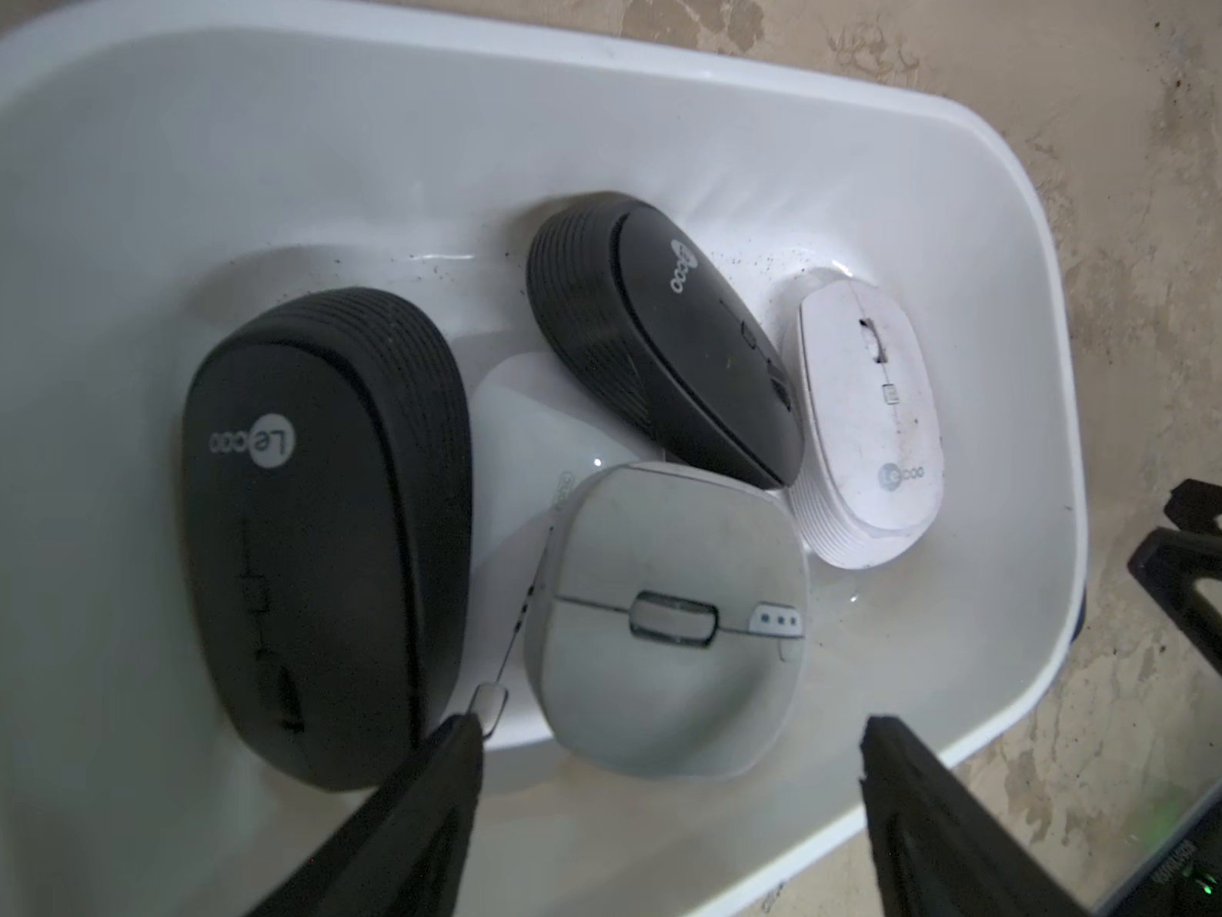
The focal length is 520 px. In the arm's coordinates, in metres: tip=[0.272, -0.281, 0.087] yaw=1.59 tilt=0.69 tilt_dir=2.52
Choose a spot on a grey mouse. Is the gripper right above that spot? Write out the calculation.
Grey mouse: pixel (667, 617)
Spot straight below the gripper: (666, 728)
Error right in the image ≈ -0.001 m
Error up in the image ≈ 0.020 m
Image right, in the arm's axes = (cos(yaw), sin(yaw)) = (cos(1.59), sin(1.59)) = (-0.019, 1.000)
Image up, in the arm's axes = (-sin(yaw), cos(yaw)) = (-1.000, -0.019)
Move = error right × image right + error up × image up = -0.001 × (-0.019, 1.000) + 0.020 × (-1.000, -0.019) = (-0.020, -0.001) m
New position = tip + move = (0.272, -0.281) + (-0.020, -0.001) = (0.252, -0.282) m
Length of the move = √((-0.020)² + (-0.001)²) = 0.02002 m
Lined up (within 0.02 m)? 0.02002 ≥ 0.02, so no
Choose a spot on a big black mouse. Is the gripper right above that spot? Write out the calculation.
Big black mouse: pixel (323, 521)
Spot straight below the gripper: (666, 728)
Error right in the image ≈ -0.059 m
Error up in the image ≈ 0.038 m
Image right, in the arm's axes = (cos(yaw), sin(yaw)) = (cos(1.59), sin(1.59)) = (-0.019, 1.000)
Image up, in the arm's axes = (-sin(yaw), cos(yaw)) = (-1.000, -0.019)
Move = error right × image right + error up × image up = -0.059 × (-0.019, 1.000) + 0.038 × (-1.000, -0.019) = (-0.037, -0.060) m
New position = tip + move = (0.272, -0.281) + (-0.037, -0.060) = (0.235, -0.341) m
Length of the move = √((-0.037)² + (-0.060)²) = 0.070 m
Lined up (within 0.02 m)? 0.070 ≥ 0.02, so no
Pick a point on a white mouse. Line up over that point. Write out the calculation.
White mouse: pixel (867, 423)
Spot straight below the gripper: (666, 728)
Error right in the image ≈ 0.089 m
Error up in the image ≈ 0.063 m
Image right, in the arm's axes = (cos(yaw), sin(yaw)) = (cos(1.59), sin(1.59)) = (-0.019, 1.000)
Image up, in the arm's axes = (-sin(yaw), cos(yaw)) = (-1.000, -0.019)
Move = error right × image right + error up × image up = 0.089 × (-0.019, 1.000) + 0.063 × (-1.000, -0.019) = (-0.065, 0.088) m
New position = tip + move = (0.272, -0.281) + (-0.065, 0.088) = (0.207, -0.193) m
Length of the move = √((-0.065)² + 0.088²) = 0.109 m
Lined up before moving (within 0.02 m)? 0.109 ≥ 0.02, so no
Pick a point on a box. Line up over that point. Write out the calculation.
Box: pixel (284, 121)
Spot straight below the gripper: (666, 728)
Error right in the image ≈ -0.067 m
Error up in the image ≈ 0.101 m
Image right, in the arm's axes = (cos(yaw), sin(yaw)) = (cos(1.59), sin(1.59)) = (-0.019, 1.000)
Image up, in the arm's axes = (-sin(yaw), cos(yaw)) = (-1.000, -0.019)
Move = error right × image right + error up × image up = -0.067 × (-0.019, 1.000) + 0.101 × (-1.000, -0.019) = (-0.100, -0.069) m
New position = tip + move = (0.272, -0.281) + (-0.100, -0.069) = (0.172, -0.350) m
Length of the move = √((-0.100)² + (-0.069)²) = 0.121 m
Lined up before moving (within 0.02 m)? 0.121 ≥ 0.02, so no
